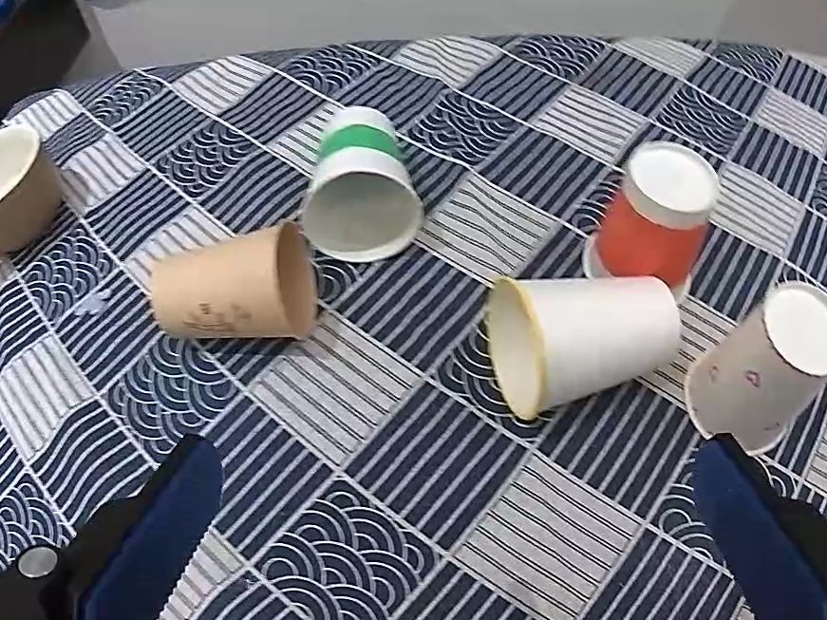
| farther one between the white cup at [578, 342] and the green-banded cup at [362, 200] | green-banded cup |
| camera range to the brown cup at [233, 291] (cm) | 30 |
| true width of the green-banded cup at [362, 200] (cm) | 7 |
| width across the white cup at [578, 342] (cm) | 6 |
